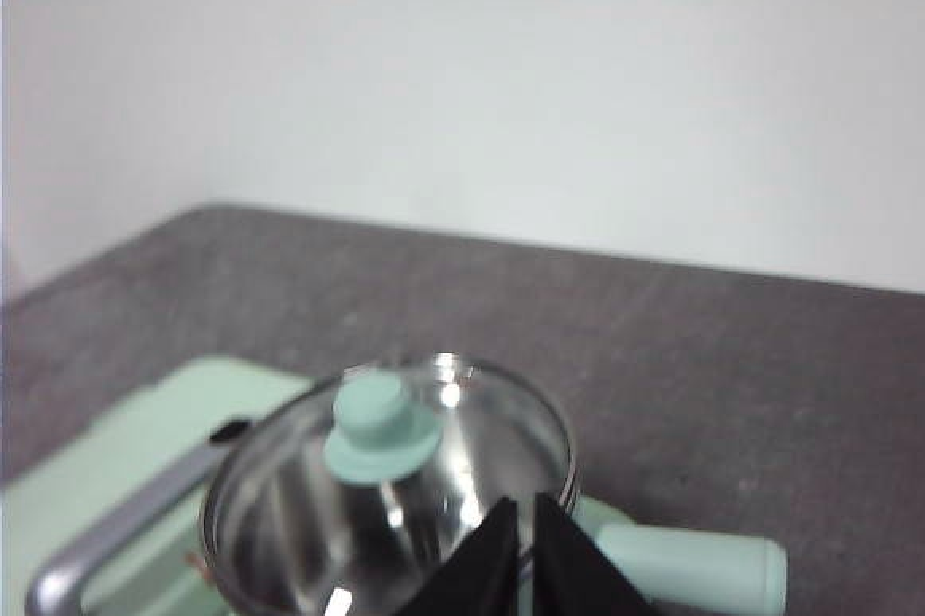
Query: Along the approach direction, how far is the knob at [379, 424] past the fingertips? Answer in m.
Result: 0.148 m
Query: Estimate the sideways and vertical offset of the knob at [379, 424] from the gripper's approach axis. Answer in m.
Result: left by 0.057 m, down by 0.058 m
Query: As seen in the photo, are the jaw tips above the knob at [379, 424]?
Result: no
